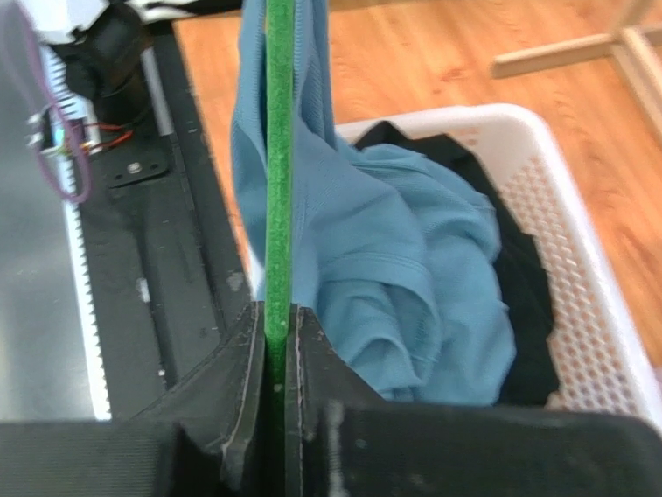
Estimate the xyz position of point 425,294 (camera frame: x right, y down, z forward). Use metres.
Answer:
(0.056, 0.028, 0.351)

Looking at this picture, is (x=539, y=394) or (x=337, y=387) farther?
(x=539, y=394)

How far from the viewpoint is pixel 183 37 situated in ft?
2.228

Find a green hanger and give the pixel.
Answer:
[281, 133]

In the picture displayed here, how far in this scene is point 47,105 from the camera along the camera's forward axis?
0.629m

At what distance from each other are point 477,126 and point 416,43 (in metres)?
0.212

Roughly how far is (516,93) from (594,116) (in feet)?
0.273

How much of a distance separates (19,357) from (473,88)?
1.809 feet

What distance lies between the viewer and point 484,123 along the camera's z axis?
0.506 metres

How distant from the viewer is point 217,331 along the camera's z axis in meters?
0.532

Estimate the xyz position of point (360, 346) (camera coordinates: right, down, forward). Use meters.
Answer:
(0.017, 0.058, 0.340)

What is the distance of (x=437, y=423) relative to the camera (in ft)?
0.114

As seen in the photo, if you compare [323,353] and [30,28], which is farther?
[30,28]

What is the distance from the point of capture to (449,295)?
0.393 m

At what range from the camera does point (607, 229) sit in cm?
57.4

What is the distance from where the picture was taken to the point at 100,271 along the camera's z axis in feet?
1.798

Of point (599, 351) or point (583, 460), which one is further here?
point (599, 351)

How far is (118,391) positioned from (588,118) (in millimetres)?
554
